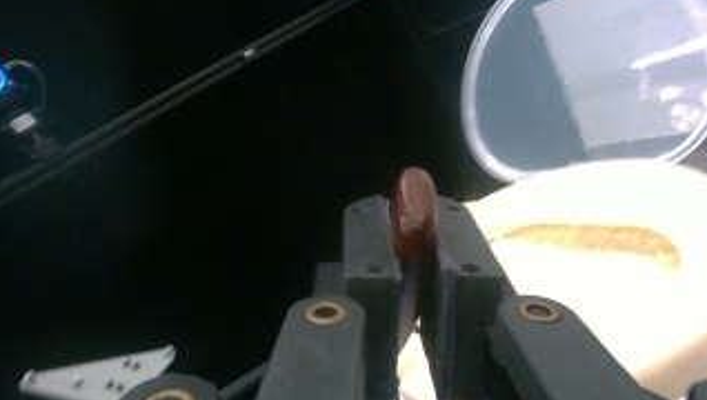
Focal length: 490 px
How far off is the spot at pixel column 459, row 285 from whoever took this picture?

7.7 centimetres.

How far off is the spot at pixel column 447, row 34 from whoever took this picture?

146.1 centimetres.

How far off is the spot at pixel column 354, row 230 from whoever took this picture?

9.6 centimetres.

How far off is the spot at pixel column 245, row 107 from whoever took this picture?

121.3 centimetres.

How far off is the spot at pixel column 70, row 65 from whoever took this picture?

101.3 centimetres.

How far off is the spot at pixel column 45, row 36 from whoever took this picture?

99.0 centimetres.

